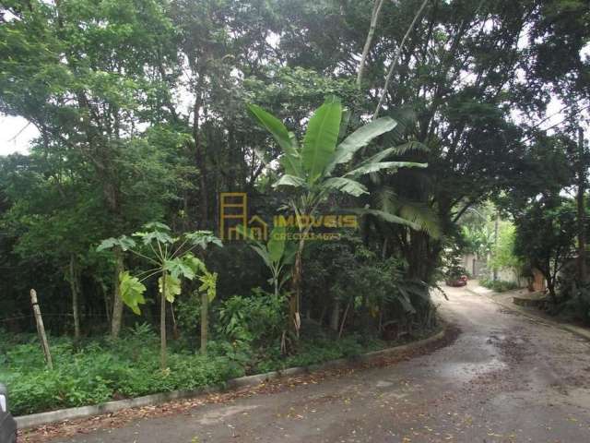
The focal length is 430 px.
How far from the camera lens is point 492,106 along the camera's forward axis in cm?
968

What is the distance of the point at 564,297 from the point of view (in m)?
17.3

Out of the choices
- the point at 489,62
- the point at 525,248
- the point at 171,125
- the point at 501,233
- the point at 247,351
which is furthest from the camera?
the point at 501,233

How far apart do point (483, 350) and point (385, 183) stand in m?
4.72

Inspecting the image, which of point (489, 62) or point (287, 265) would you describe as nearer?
point (287, 265)

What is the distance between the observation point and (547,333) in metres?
13.4

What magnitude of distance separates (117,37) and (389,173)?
6.44 m

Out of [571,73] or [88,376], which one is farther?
[571,73]

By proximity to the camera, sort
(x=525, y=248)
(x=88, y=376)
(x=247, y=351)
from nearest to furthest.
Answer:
(x=88, y=376)
(x=247, y=351)
(x=525, y=248)

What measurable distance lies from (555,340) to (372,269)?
24.1ft

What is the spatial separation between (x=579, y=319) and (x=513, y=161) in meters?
8.23

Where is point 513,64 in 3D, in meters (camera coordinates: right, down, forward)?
(5.60, -4.04, 11.12)

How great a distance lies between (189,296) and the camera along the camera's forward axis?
8.80m

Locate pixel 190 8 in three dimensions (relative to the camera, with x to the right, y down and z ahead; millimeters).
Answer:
(-2049, -4161, 8477)

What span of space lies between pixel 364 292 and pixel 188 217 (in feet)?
14.0

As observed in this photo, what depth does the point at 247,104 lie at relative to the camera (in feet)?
22.5

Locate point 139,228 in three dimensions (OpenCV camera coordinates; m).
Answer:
(-2.84, 0.13, 7.90)

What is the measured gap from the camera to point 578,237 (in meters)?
15.1

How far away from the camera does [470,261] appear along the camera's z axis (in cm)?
4306

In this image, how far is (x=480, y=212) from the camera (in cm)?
2936

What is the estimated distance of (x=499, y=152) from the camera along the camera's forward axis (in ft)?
34.6

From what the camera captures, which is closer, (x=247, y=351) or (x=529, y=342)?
(x=247, y=351)

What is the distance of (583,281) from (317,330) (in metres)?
11.6
